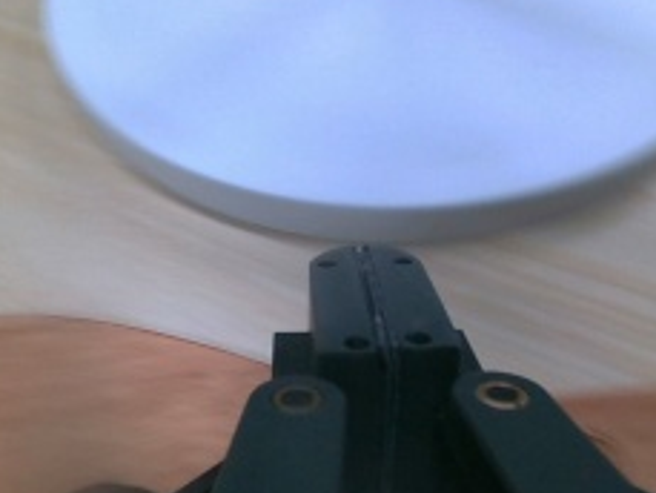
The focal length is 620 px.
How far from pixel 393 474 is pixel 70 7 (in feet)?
0.550

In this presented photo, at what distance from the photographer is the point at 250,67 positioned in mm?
164

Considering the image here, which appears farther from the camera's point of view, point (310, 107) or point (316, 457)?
point (310, 107)

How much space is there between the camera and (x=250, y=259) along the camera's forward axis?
143 millimetres

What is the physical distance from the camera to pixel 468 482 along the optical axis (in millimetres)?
68

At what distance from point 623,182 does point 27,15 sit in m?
0.185

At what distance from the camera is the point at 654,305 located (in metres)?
0.132

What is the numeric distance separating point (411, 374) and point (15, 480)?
63mm

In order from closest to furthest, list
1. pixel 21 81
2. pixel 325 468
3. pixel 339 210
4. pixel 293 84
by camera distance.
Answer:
pixel 325 468 → pixel 339 210 → pixel 293 84 → pixel 21 81

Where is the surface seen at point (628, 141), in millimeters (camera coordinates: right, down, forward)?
(67, -23, 141)

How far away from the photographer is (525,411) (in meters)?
0.068

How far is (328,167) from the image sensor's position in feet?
0.467

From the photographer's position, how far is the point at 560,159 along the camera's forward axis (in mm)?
140

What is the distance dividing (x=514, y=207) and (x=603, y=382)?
0.132 ft

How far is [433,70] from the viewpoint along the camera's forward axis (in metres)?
0.159

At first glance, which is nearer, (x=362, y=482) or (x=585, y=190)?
(x=362, y=482)

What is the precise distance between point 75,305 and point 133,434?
5.2cm

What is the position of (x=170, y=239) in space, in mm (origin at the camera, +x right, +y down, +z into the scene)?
(-37, -2, 147)

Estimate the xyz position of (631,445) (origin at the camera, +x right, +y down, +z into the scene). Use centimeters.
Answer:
(4.5, 3.0, 9.3)

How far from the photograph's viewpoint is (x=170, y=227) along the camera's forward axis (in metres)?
0.149

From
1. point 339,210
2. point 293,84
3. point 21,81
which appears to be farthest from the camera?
point 21,81

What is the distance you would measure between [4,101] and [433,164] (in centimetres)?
12.5
